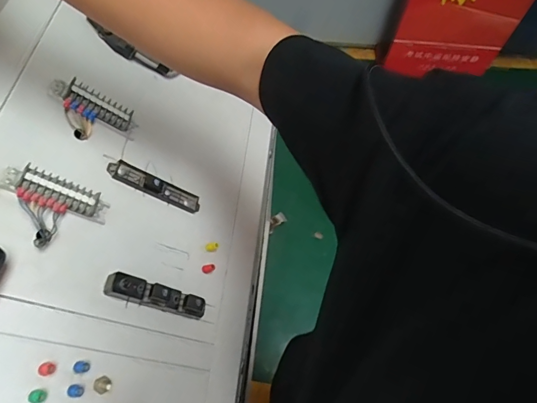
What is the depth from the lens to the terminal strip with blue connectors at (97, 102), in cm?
53.5
